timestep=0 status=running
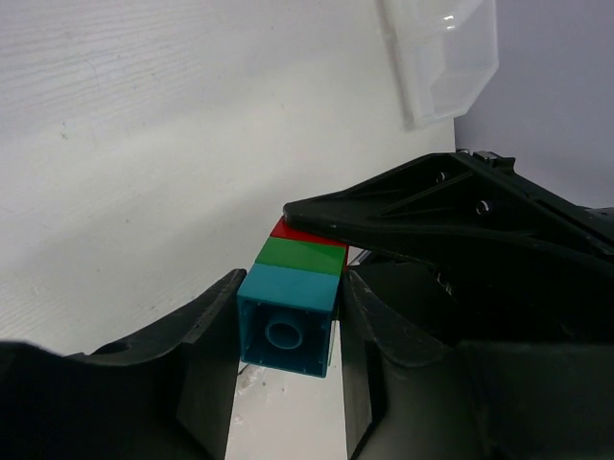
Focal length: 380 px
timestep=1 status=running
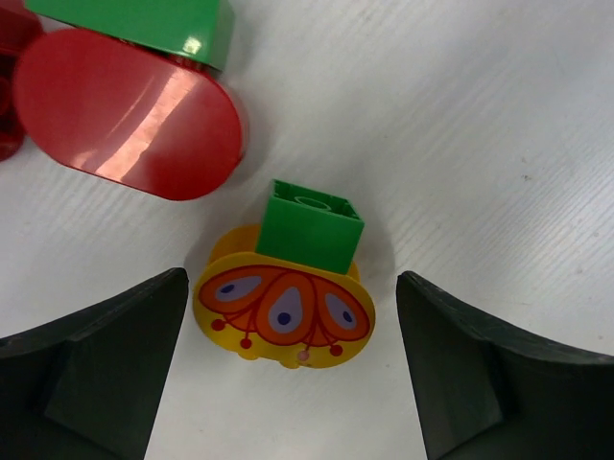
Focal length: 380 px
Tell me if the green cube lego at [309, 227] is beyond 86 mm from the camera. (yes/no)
Yes

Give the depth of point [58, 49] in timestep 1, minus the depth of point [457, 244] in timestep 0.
-28 mm

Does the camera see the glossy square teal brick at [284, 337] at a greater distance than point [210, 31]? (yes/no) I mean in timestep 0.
No

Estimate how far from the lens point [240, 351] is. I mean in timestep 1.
131 mm

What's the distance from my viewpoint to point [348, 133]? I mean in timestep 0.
446 mm

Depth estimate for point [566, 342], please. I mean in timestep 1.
175 mm

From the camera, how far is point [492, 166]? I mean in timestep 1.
146 mm

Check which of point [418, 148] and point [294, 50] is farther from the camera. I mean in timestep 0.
Point [418, 148]

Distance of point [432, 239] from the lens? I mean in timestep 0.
129 mm

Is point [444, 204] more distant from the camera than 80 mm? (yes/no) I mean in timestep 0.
Yes

